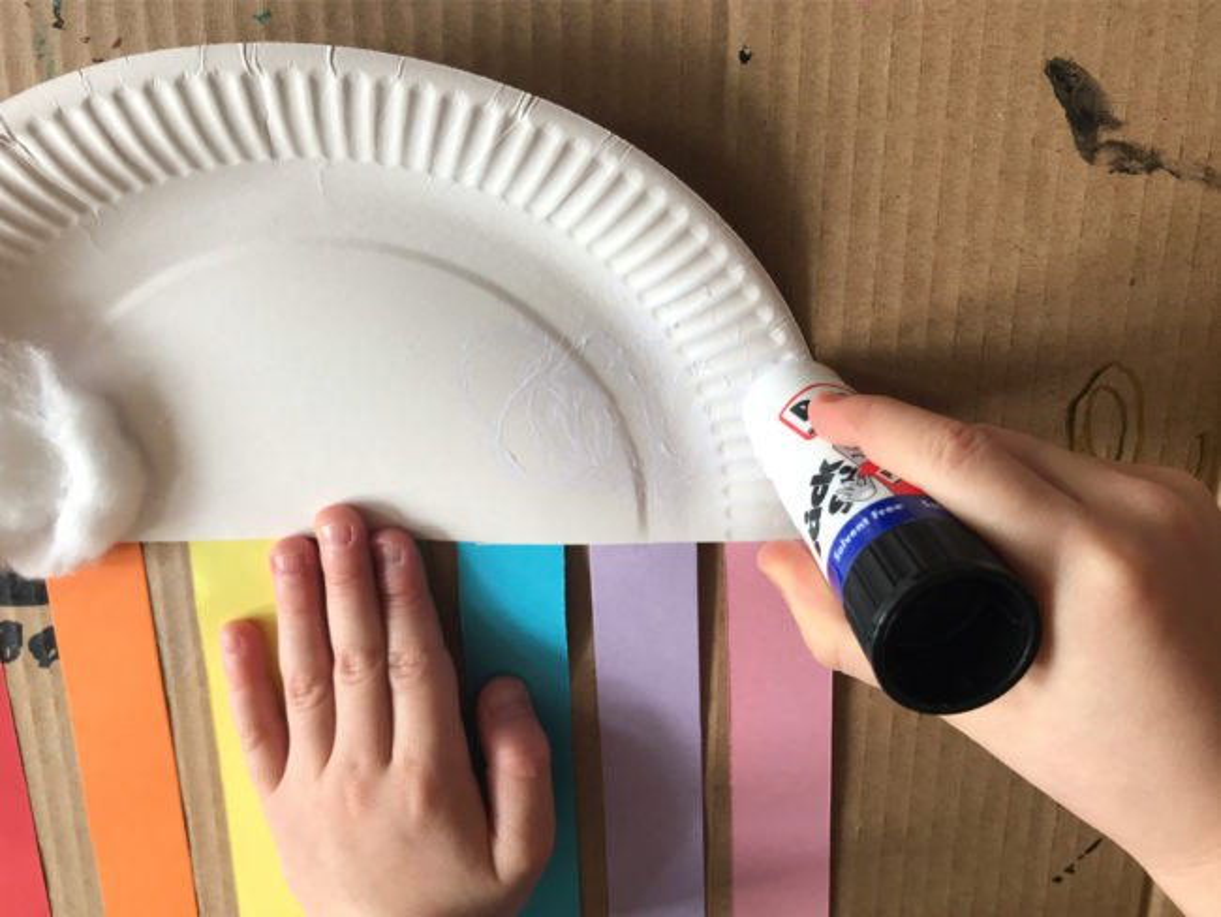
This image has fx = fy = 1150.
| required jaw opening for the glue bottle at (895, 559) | 2.6 centimeters |
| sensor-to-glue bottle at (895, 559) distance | 20.7 centimeters |
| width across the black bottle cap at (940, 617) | 3.1 centimeters |
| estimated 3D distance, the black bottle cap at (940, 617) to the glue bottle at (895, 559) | 2.3 centimeters |
